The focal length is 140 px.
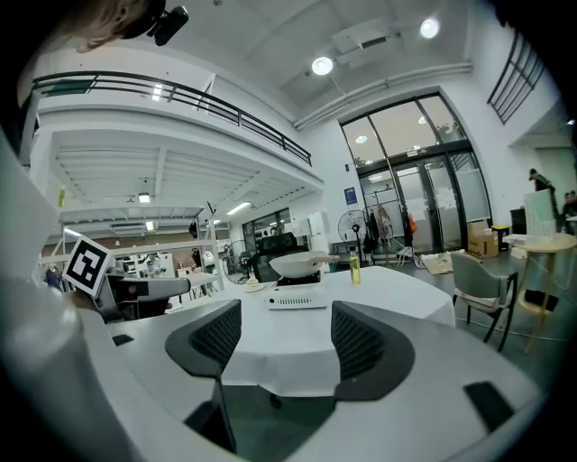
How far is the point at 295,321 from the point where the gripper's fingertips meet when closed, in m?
0.425

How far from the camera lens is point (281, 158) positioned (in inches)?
97.71

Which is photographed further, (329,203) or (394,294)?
(329,203)

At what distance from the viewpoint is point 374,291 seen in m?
0.528

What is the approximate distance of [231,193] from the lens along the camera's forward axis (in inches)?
143.19

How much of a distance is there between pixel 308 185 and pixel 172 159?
3.029 meters

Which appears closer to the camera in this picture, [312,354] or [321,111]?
[312,354]

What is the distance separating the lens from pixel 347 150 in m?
3.352

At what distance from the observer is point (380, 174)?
3.086m

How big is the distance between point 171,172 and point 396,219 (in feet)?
16.819

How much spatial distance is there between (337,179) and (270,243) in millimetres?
3379

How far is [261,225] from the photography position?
585.7 cm

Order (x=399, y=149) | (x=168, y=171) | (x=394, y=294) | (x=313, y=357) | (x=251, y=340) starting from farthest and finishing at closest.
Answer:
(x=399, y=149), (x=168, y=171), (x=394, y=294), (x=251, y=340), (x=313, y=357)

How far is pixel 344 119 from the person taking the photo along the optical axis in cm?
340.1

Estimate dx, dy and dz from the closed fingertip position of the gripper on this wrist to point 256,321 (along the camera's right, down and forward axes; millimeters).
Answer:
(-101, 283, 366)

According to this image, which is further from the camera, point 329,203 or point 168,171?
point 329,203

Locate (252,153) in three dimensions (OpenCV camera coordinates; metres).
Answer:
(-0.504, -1.302, 1.964)

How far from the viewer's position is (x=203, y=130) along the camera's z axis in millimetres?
1348

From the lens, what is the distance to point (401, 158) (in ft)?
8.690

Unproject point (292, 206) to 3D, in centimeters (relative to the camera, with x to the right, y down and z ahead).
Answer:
(28.3, -100.8, 467.3)

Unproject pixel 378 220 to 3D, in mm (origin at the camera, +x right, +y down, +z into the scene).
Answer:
(2212, -342, 2835)

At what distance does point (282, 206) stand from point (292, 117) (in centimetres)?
306.5

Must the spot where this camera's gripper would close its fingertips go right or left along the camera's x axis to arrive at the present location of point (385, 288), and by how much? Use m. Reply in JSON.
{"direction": "right", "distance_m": 0.470}

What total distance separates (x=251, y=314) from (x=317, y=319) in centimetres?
28.7

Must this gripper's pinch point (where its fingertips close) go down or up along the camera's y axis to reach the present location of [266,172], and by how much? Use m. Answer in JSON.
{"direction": "up", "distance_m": 1.278}

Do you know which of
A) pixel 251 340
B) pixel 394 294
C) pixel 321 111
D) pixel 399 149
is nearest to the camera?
pixel 251 340

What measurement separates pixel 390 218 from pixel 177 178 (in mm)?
5043
